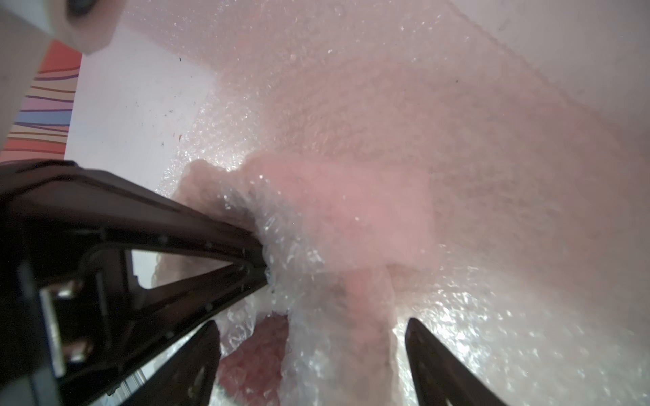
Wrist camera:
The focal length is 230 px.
(1) How far from the camera would you say the surface at (133,152) is, in mm? A rough figure will do. Write numbers in words.
Solution: three hundred six millimetres
(2) Tell me how far into the scene the surface at (527,118) sits, measured from the camera. Give it in mm. A rough figure will do. Write numbers in words.
Solution: one hundred twenty-four millimetres
(3) I'd like the distance from the camera to the surface at (125,83). Give it in mm. A rough figure will do. Write numbers in words.
Solution: three hundred sixteen millimetres
(4) What is the distance between the camera and the surface at (192,83), in mm? A rough figure will do. Write numbers in words.
Solution: two hundred forty-nine millimetres
